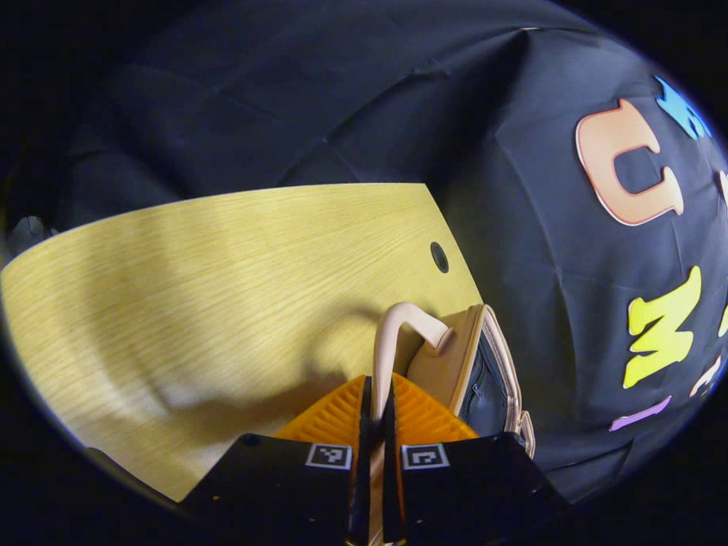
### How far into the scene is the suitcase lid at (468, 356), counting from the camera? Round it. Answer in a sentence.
Along the camera's viewing axis, the suitcase lid at (468, 356) is 6 in out.

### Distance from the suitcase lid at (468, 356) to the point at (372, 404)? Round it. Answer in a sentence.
Between the point at (372, 404) and the suitcase lid at (468, 356), the distance is 3 in.

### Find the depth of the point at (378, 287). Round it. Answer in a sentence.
From the viewpoint of this photo, the point at (378, 287) is 8 in away.

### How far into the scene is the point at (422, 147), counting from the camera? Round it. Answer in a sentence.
The point at (422, 147) sits 17 in from the camera.

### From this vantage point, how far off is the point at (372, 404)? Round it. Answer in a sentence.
The estimated depth of the point at (372, 404) from the camera is 4 in.

